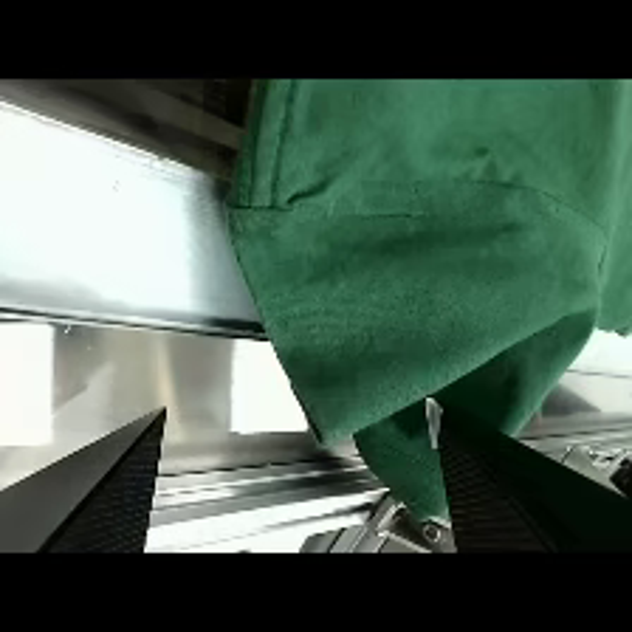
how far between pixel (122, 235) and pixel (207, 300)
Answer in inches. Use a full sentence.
The segment joining pixel (122, 235) and pixel (207, 300) has a length of 1.3 in.
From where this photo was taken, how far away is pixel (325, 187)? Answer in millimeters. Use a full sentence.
Pixel (325, 187) appears at a camera distance of 166 mm.
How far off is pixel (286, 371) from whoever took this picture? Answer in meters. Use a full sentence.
Measured from the camera, pixel (286, 371) is 0.188 m away.
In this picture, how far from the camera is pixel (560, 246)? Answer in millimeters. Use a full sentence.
The estimated depth of pixel (560, 246) from the camera is 226 mm.
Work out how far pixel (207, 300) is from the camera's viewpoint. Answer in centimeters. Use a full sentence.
Pixel (207, 300) sits 17.9 cm from the camera.
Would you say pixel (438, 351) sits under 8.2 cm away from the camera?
Nope.
